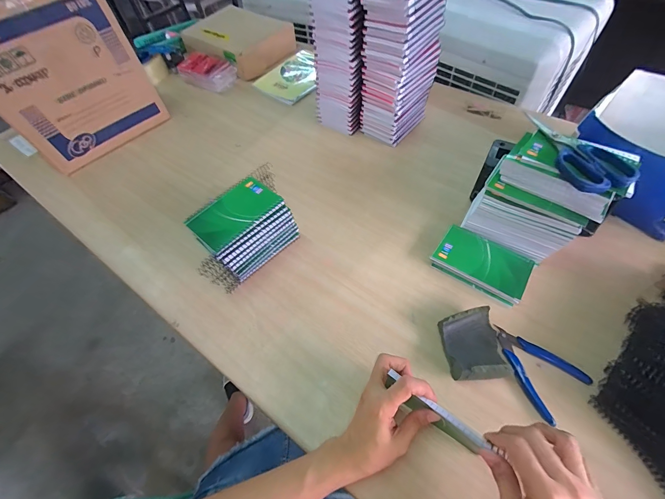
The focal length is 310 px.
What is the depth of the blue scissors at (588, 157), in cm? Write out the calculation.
Opposite edges: (527, 117), (638, 160)
Actual size across the view: about 16.6 cm
Size in pixels = sqrt((638 - 527)^2 + (160 - 117)^2) = 119 px
Distance = focal length * actual size / size in pixels = 310 * 16.6 / 119 = 43.2 cm
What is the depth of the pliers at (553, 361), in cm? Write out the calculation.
Opposite edges: (494, 325), (554, 426)
Actual size across the view: about 16.2 cm
Size in pixels = sqrt((554 - 494)^2 + (426 - 325)^2) = 117 px
Distance = focal length * actual size / size in pixels = 310 * 16.2 / 117 = 42.9 cm
